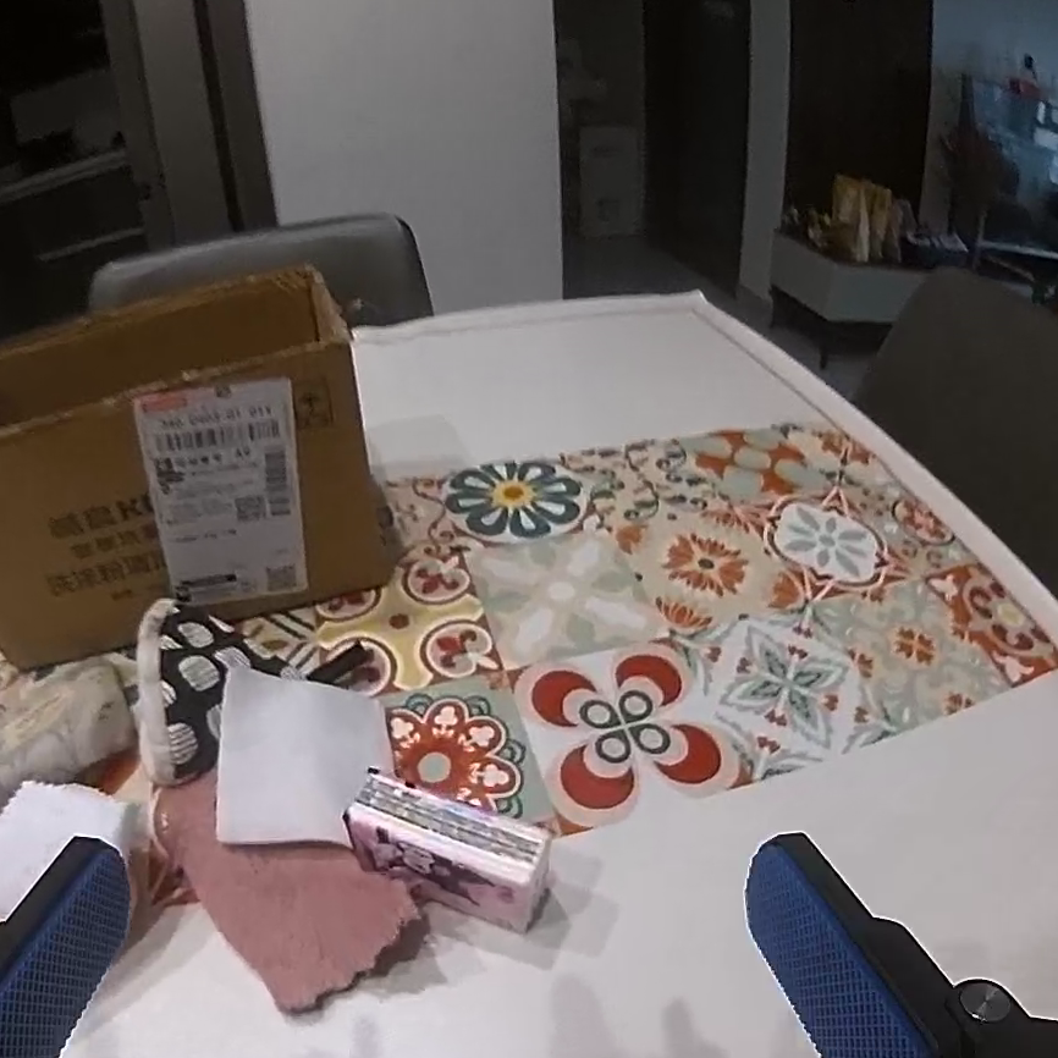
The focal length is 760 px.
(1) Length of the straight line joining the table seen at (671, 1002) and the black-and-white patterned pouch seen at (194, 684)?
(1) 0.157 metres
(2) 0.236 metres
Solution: 2
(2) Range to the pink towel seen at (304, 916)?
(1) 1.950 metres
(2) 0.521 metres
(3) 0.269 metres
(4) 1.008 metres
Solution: 3
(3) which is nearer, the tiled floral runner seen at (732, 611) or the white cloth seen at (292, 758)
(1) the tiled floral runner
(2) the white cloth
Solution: 2
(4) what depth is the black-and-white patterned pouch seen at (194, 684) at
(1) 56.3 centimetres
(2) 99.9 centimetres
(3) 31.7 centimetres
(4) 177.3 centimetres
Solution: 3
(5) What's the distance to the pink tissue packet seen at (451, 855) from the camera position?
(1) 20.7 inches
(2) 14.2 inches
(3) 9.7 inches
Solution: 3
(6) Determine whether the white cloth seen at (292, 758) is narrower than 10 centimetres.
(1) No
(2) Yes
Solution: 2
